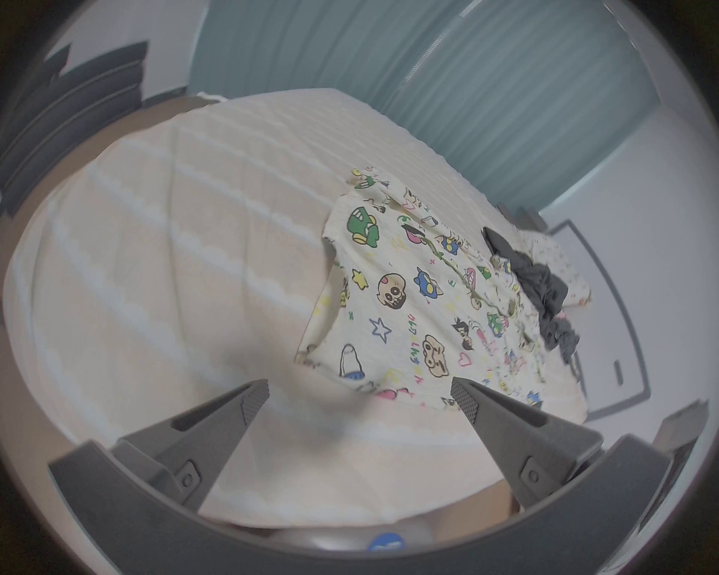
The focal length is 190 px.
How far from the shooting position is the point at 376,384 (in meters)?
0.153

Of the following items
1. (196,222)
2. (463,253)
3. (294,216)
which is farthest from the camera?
(463,253)

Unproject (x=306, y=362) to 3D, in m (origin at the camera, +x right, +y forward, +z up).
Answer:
(-0.039, 0.137, -0.056)

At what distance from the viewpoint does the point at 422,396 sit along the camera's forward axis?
0.553ft

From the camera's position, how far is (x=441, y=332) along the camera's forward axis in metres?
0.224

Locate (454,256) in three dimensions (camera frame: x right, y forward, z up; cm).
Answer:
(18.1, 34.0, 5.7)

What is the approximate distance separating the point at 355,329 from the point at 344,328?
0.011 meters

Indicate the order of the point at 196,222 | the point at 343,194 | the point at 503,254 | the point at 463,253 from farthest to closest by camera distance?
the point at 503,254 > the point at 463,253 > the point at 343,194 > the point at 196,222

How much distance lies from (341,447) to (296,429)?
0.120 feet

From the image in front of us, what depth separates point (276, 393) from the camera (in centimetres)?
11.7

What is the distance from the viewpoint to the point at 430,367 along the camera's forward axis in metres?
0.190

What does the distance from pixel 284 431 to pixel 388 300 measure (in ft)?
0.493

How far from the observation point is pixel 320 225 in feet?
0.719

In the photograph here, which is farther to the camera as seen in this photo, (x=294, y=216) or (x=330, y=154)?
(x=330, y=154)

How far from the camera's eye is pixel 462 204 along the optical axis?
0.620 meters

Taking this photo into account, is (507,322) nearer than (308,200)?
No

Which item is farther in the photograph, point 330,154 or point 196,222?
point 330,154

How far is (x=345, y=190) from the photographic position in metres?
0.285

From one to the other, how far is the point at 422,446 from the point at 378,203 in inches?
12.27

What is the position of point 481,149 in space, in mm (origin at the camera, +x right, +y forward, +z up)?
(925, 1117, 1043)

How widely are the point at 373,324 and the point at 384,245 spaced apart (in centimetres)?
10.8

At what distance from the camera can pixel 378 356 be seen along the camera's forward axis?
0.168m

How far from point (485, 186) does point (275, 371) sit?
1920 millimetres
